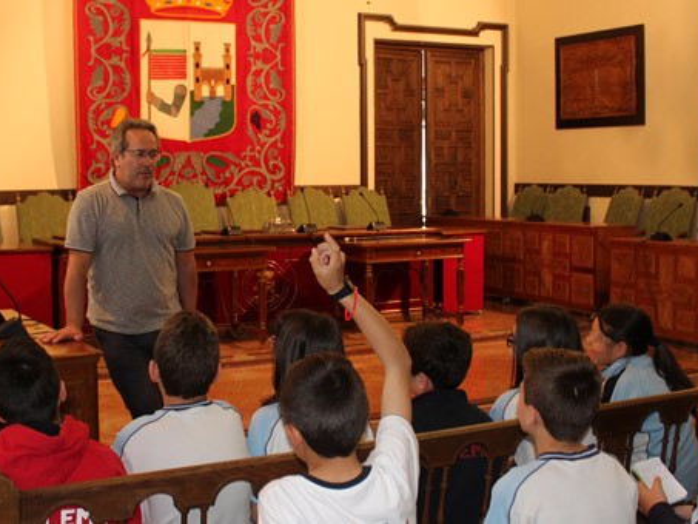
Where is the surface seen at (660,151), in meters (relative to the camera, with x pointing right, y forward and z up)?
(2.94, 10.50, 1.04)

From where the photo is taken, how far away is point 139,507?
236 cm

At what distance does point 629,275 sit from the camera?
30.6 feet

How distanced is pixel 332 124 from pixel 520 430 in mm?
8711

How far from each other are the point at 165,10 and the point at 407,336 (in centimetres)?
786

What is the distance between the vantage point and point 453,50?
39.5 ft

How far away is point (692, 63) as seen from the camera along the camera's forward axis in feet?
33.1

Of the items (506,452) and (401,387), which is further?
(506,452)

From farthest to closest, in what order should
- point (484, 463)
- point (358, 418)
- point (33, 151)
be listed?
point (33, 151) > point (484, 463) > point (358, 418)

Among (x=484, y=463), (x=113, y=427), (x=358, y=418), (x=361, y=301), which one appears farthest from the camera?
(x=113, y=427)

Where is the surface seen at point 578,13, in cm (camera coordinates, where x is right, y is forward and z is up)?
(235, 1136, 255)

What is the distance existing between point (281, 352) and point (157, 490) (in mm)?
814

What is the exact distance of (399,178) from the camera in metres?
11.8

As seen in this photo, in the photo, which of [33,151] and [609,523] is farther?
[33,151]

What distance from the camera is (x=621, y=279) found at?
9449 mm

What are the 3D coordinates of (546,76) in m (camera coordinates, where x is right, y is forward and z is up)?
(2.11, 11.88, 1.99)

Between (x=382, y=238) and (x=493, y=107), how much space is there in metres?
3.22

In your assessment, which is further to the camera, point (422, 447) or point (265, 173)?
point (265, 173)

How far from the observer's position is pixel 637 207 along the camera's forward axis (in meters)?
10.5

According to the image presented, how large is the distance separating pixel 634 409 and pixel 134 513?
145 cm

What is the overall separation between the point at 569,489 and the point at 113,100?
8.44m

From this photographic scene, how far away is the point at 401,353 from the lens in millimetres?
2396

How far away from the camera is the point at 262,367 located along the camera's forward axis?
26.2 ft
